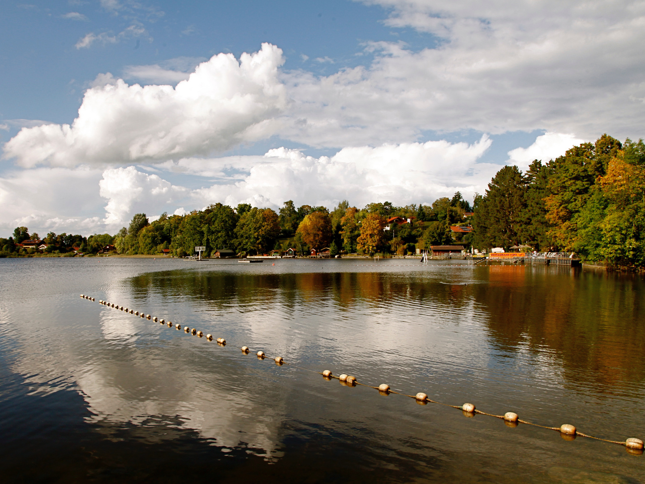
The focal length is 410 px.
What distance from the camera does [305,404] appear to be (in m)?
10.1

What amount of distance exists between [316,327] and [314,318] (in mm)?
2397

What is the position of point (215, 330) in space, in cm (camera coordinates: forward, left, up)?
(1871, 484, -404)

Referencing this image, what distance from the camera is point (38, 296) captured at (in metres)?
33.9

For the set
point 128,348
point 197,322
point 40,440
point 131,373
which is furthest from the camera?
point 197,322

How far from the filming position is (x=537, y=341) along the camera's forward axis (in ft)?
51.8

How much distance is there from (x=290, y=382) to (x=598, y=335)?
12984 mm

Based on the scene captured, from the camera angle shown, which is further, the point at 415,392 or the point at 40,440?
the point at 415,392

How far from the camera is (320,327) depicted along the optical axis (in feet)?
62.9

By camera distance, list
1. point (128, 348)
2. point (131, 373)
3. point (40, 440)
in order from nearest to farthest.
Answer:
1. point (40, 440)
2. point (131, 373)
3. point (128, 348)

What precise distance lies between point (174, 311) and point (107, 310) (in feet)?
14.6

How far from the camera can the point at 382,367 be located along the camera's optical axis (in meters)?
12.9

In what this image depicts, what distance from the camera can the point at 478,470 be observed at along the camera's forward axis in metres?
7.01

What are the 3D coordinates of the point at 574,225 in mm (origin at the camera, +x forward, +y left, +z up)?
(62759, -39102, 2577)

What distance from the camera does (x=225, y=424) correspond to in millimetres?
9090

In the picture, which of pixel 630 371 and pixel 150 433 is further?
pixel 630 371

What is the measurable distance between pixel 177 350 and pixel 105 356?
2.37 metres

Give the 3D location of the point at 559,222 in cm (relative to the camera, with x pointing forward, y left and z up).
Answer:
(6747, -3947, 314)

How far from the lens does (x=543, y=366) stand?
41.5 feet

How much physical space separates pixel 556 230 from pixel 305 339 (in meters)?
66.2

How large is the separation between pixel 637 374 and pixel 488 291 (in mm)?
21772

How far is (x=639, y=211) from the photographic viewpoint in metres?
45.4

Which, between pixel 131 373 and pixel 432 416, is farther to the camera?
pixel 131 373
